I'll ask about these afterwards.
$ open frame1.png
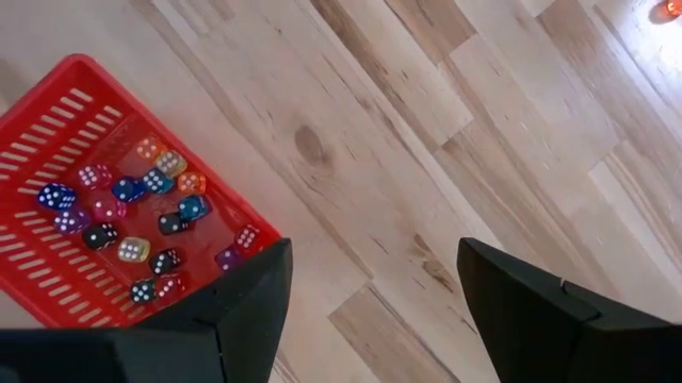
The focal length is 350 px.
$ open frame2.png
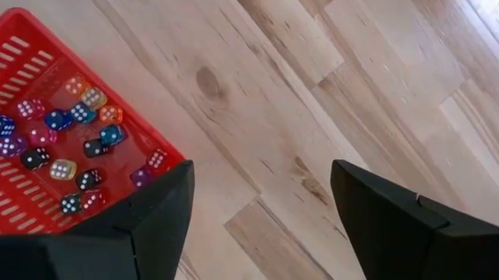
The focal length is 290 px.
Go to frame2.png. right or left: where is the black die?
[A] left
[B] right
[A] left
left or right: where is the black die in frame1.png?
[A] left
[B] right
[A] left
